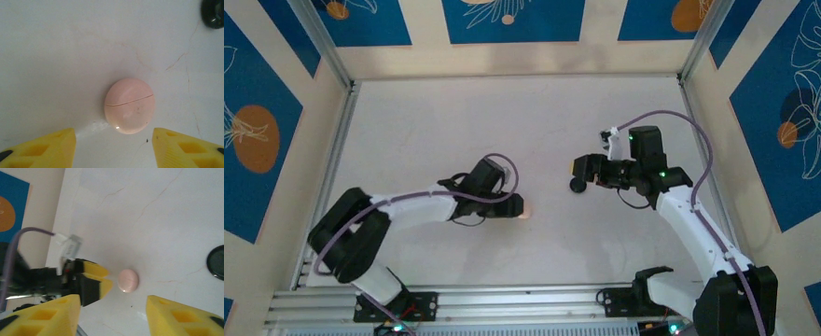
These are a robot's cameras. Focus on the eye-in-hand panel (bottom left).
Is the pink charging case at pixel (128, 280) within a radius of 9 centimetres around the gripper fingertips? Yes or no?
No

to reach the dark round case at pixel (217, 263) do the jaws go right? Yes or no?
Yes

distance camera the dark round case at pixel (217, 263)
A rough figure will do.
18 centimetres

